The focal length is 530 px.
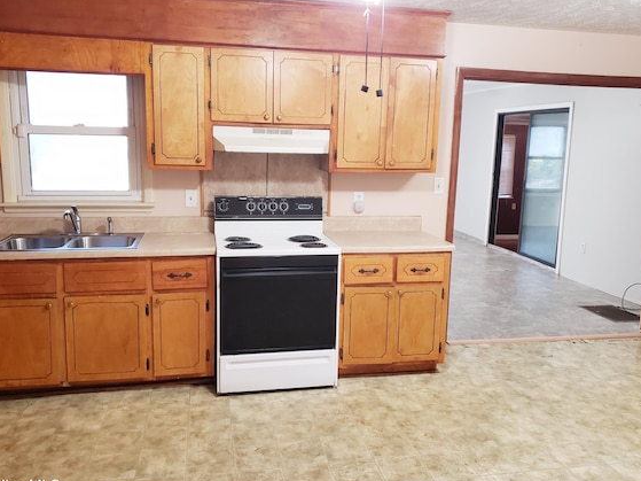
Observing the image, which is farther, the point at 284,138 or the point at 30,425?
the point at 284,138

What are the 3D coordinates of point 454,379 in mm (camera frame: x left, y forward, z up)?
(-844, 3353, -873)

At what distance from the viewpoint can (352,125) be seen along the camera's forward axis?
3.28m

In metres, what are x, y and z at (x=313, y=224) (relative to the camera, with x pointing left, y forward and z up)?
(0.05, 3.50, 0.11)

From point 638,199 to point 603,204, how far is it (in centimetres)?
43

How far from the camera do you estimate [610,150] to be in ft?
17.4

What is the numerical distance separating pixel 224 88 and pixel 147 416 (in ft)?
6.14

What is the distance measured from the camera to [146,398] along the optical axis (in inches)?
117

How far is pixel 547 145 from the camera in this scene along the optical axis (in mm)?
6521

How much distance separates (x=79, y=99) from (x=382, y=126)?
1.92 meters

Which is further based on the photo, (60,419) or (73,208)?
(73,208)

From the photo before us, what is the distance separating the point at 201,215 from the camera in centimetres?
346

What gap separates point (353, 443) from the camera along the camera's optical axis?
2.60 m

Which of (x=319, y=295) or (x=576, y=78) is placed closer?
(x=319, y=295)

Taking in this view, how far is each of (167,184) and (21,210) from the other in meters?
0.90

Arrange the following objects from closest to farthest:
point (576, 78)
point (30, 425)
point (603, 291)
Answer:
1. point (30, 425)
2. point (576, 78)
3. point (603, 291)

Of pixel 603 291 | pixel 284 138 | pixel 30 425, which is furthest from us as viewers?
pixel 603 291

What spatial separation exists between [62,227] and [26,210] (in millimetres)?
233

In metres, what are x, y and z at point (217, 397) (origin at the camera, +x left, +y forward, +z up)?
(0.59, 3.02, -0.90)

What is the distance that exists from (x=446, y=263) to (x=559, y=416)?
3.41 ft

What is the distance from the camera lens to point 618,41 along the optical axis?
12.7ft

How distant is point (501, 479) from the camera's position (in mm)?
2360

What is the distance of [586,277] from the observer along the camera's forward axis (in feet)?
18.6
